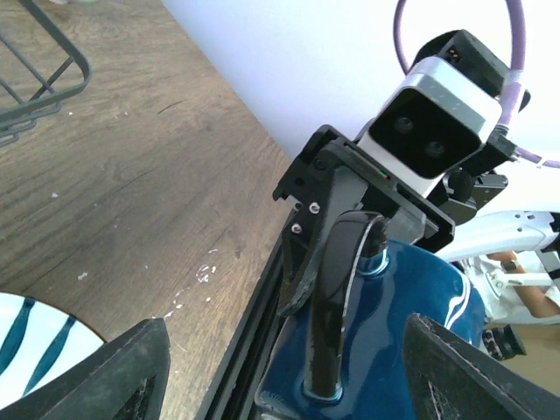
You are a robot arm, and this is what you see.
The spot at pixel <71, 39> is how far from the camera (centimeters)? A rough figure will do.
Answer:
around 41 centimeters
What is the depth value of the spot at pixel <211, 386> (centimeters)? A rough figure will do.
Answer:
around 33 centimeters
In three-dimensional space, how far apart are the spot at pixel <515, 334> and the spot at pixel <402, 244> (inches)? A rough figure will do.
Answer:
around 31 inches
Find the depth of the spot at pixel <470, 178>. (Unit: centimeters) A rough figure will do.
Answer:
around 27 centimeters
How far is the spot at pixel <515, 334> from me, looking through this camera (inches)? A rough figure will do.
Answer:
around 29 inches
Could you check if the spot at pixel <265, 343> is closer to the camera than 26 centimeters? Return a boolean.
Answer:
false
